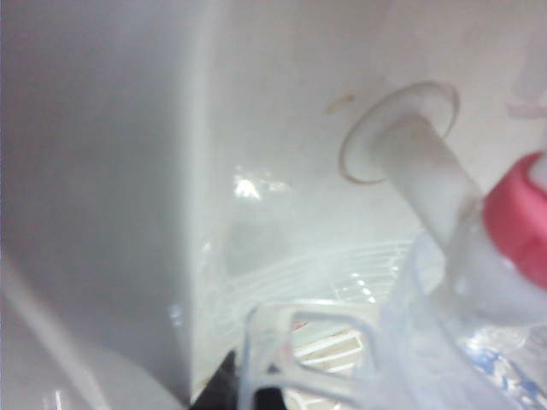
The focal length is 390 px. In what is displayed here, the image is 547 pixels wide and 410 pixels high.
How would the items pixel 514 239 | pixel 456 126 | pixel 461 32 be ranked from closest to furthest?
pixel 514 239
pixel 461 32
pixel 456 126

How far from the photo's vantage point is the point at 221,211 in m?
0.100

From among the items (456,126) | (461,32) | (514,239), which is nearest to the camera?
(514,239)

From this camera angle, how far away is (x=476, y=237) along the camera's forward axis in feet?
0.237

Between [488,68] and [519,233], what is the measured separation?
0.055 metres

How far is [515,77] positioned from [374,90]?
45 millimetres

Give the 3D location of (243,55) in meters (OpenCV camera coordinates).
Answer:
(-0.007, -0.028, 0.073)

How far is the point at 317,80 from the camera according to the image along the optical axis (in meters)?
0.081

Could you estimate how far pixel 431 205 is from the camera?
0.091 meters

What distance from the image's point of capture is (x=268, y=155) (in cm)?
9.2

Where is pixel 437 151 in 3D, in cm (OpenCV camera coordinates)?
(3.8, -1.3, 9.5)

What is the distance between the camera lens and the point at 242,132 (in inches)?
3.33

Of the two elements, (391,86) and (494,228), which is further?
(391,86)

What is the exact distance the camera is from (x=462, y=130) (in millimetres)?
114

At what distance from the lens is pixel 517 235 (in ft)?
0.208

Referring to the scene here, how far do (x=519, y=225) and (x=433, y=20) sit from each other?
4.6 centimetres

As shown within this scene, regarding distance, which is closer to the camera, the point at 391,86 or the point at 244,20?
the point at 244,20

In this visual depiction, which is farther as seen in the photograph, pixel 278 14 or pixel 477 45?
pixel 477 45

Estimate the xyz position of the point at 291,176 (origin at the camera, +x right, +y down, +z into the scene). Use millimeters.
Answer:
(3, -8, 100)

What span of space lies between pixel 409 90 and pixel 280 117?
0.110 feet

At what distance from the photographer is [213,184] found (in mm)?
93

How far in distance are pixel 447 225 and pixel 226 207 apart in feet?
0.173

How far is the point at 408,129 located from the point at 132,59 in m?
0.066
